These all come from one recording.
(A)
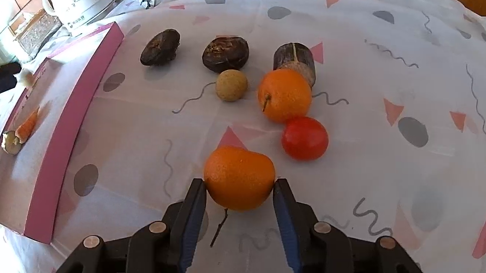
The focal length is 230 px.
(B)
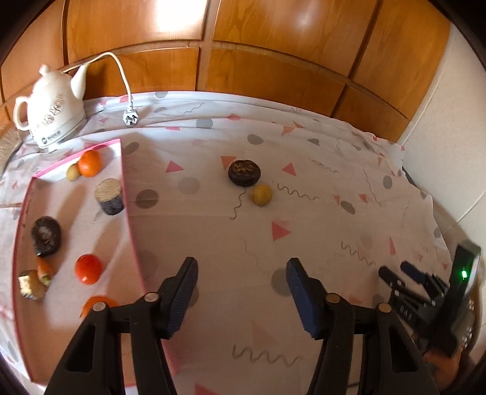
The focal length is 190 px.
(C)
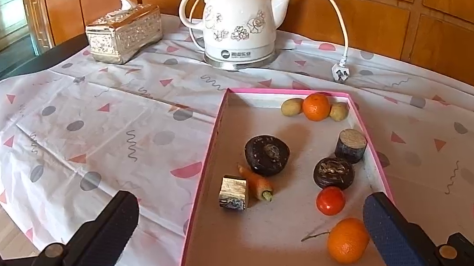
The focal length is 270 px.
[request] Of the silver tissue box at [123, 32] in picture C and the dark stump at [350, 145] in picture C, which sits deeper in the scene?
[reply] That's the silver tissue box.
